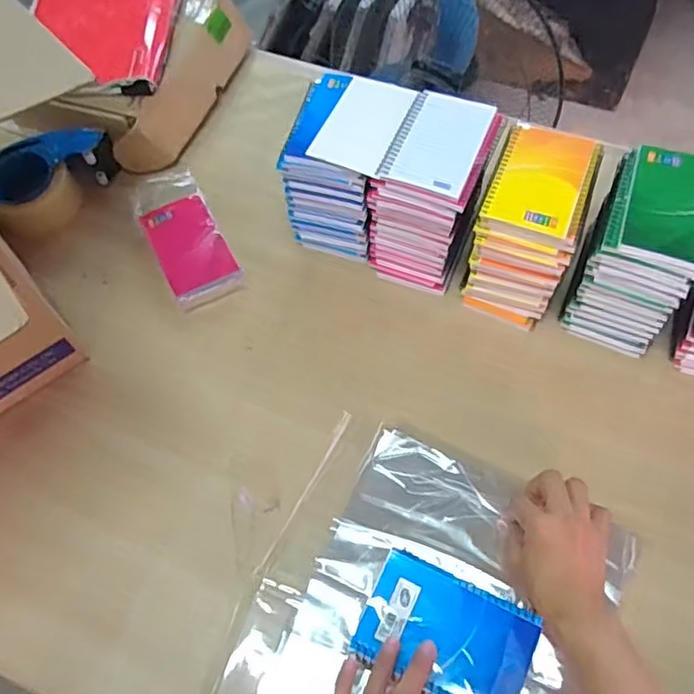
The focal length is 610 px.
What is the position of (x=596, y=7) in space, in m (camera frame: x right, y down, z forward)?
(0.888, -1.210, 2.157)

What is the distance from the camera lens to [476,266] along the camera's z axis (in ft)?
2.181

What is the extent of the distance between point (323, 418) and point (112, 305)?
0.309 m

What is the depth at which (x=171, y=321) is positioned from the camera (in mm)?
729

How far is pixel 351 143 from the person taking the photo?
0.652 m

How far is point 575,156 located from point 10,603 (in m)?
0.709

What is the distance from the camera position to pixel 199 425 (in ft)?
2.139

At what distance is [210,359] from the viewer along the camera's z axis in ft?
2.277

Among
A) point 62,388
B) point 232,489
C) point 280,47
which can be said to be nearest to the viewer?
point 232,489

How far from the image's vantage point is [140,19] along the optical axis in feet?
2.979

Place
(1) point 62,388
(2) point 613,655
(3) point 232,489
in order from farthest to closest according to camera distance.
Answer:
(1) point 62,388 → (3) point 232,489 → (2) point 613,655

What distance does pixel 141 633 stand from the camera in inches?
22.10

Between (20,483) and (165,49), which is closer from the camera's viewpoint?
(20,483)

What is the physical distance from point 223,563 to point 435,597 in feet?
0.687

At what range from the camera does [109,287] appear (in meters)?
0.764

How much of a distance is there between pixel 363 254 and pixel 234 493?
12.84 inches

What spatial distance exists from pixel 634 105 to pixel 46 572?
2.512m

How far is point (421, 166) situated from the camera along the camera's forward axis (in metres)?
0.628

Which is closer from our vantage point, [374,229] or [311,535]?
[311,535]

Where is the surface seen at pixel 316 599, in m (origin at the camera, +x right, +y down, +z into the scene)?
(-0.028, 0.235, 0.565)

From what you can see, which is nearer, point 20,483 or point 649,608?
point 649,608

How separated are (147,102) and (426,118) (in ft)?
1.333

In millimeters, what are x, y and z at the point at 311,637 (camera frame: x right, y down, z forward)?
(-32, 263, 547)
